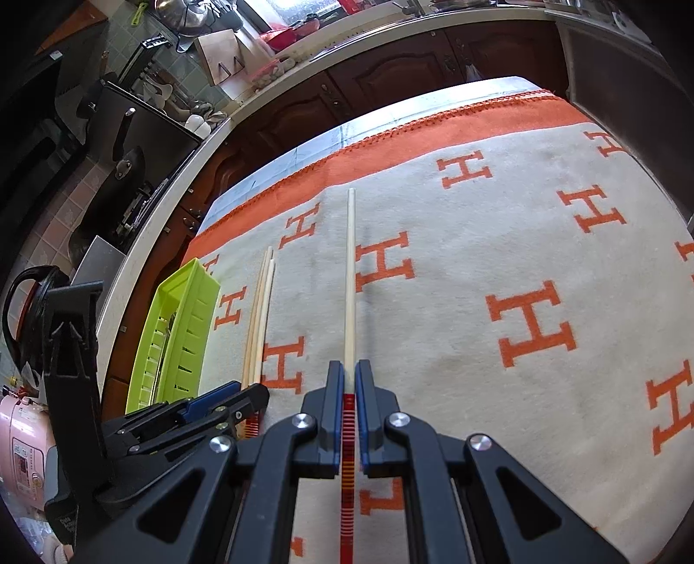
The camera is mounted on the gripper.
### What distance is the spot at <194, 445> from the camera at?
0.101 m

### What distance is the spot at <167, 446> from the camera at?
0.096 m

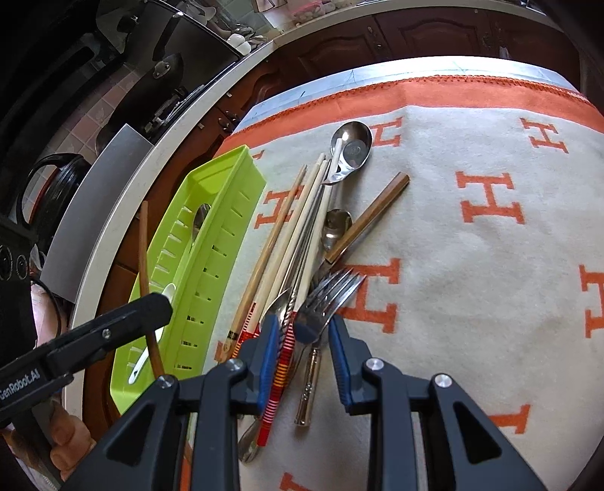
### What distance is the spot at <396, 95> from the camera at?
0.201 m

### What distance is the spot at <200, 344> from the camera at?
0.169 m

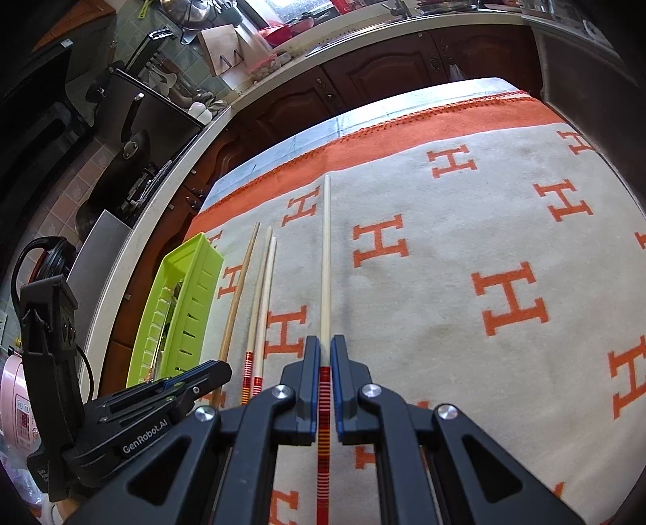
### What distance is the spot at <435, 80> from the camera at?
0.531 m

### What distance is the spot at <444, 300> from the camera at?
0.149 m

